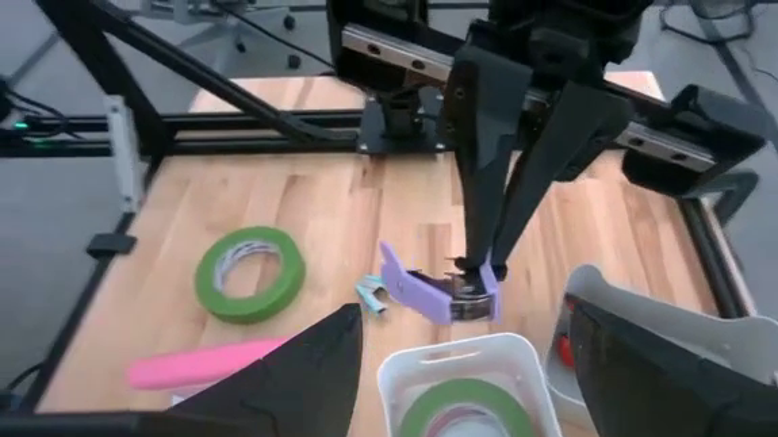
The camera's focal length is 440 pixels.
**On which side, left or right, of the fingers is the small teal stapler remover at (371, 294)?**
left

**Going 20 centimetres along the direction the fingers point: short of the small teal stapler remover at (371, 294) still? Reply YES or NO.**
YES

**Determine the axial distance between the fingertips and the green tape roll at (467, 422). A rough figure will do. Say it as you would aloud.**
twenty-three centimetres

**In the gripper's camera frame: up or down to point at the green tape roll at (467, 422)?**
down

